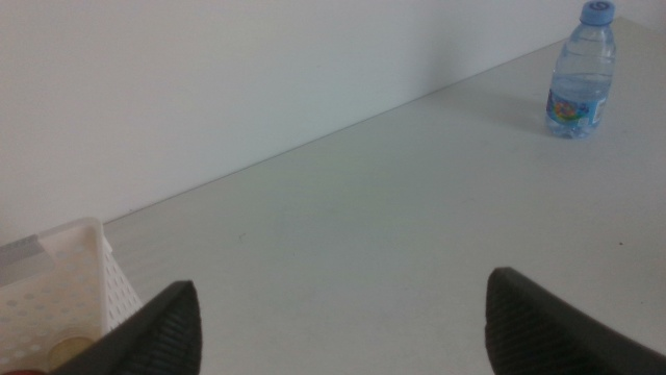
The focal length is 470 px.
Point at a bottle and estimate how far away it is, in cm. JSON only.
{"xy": [582, 73], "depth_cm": 54.4}
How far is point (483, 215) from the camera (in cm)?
53.4
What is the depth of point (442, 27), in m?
0.646
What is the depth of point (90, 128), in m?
0.543
